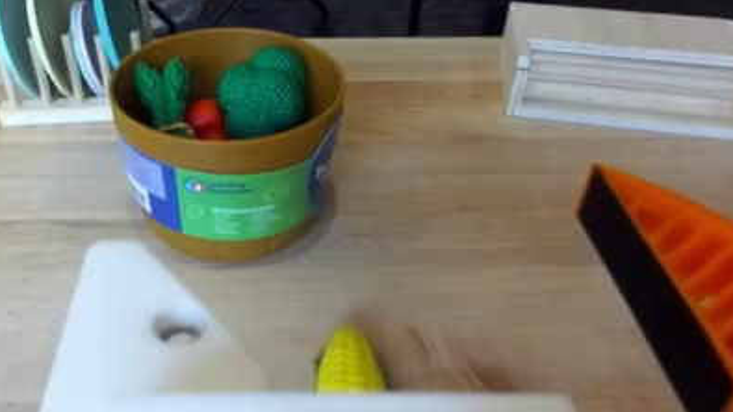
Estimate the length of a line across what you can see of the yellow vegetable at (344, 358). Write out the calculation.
Real span ≈ 2.8 cm
Opposite edges: (319, 360), (376, 357)
Span in pixels = √((376 - 319)² + (360 - 357)²) = 57 px
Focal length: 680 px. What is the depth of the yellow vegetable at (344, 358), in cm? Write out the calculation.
Distance from the camera = focal length · real span / span in pixels = 680 · 2.8 / 57 = 33.4 cm
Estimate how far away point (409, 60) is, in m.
0.63
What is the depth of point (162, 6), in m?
2.82
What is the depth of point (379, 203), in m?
0.46
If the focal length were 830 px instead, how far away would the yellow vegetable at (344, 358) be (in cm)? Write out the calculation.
Distance from the camera = focal length · real span / span in pixels = 830 · 2.8 / 57 = 40.8 cm
